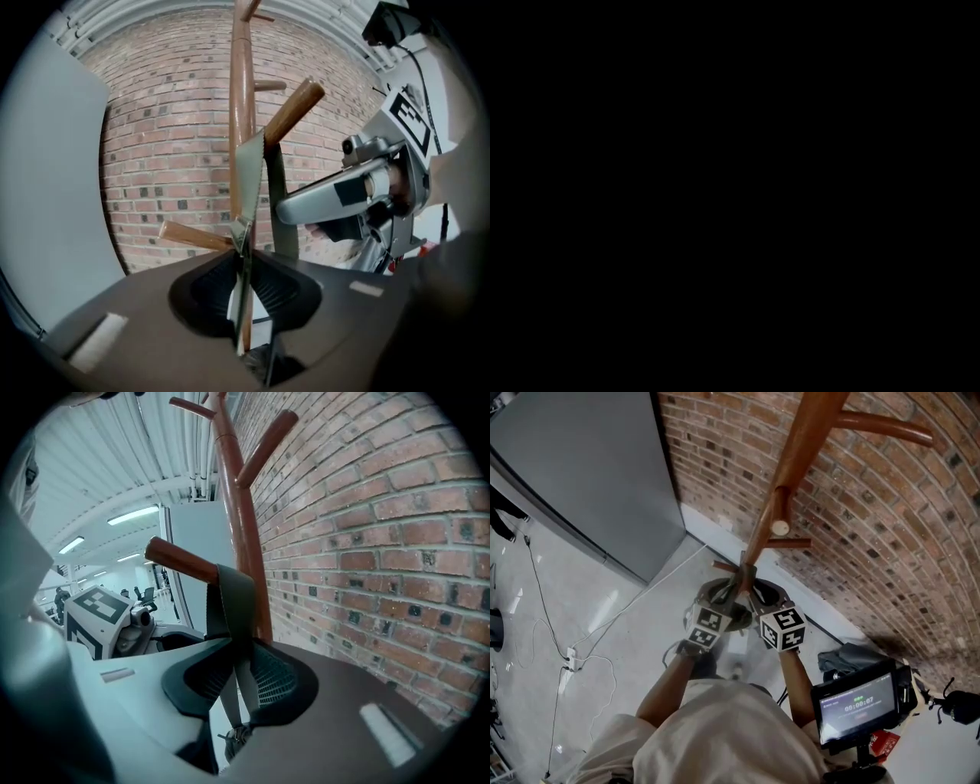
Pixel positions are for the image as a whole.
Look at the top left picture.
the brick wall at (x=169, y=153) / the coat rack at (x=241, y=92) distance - 41.2 cm
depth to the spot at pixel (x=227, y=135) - 42.6 cm
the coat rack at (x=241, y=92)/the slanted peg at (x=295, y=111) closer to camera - The slanted peg
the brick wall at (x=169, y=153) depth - 39.9 cm
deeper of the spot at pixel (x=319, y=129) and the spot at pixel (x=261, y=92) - The spot at pixel (x=319, y=129)
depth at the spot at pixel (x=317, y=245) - 59.8 cm
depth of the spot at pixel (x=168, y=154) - 39.9 cm
